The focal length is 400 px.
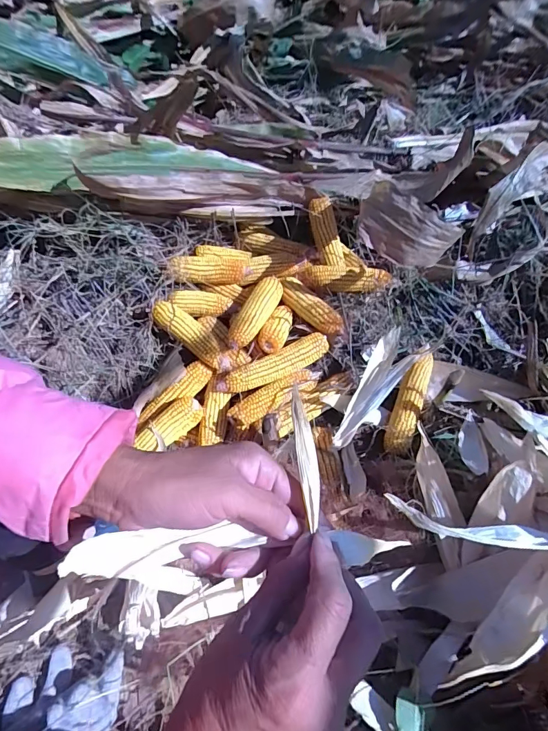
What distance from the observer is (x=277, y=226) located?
2.860 feet

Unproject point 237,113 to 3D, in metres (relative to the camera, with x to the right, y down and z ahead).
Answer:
(-0.105, -0.714, 1.129)

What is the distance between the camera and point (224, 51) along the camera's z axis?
41.04 inches

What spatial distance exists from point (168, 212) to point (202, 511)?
72.3 cm

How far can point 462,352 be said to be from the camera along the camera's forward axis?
0.829 meters

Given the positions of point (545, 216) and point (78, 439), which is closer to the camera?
point (78, 439)

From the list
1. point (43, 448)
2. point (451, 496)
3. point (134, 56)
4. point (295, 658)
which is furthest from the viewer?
point (134, 56)

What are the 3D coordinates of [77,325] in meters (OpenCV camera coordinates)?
(-0.363, -0.075, 0.736)

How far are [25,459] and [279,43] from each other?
4.779 feet

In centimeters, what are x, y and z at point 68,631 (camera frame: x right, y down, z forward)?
(-28.6, 36.9, 55.3)

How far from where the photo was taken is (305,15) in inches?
48.91

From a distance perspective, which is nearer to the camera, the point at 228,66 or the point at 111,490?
the point at 111,490

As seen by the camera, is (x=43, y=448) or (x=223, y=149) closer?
(x=43, y=448)

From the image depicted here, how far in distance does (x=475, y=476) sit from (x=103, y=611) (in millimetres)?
589

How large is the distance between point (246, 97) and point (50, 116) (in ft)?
1.626

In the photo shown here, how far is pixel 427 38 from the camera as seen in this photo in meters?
1.261

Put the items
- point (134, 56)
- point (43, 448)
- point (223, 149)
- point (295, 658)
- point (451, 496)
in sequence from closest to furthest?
point (295, 658) → point (43, 448) → point (451, 496) → point (223, 149) → point (134, 56)

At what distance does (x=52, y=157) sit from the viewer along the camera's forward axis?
746 millimetres

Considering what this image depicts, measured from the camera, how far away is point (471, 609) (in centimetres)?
53.0

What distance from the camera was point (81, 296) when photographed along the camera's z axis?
775mm

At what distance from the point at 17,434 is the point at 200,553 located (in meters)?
0.120

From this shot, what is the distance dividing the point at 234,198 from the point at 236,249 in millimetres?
119

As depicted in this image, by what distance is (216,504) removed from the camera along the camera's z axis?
21.2cm
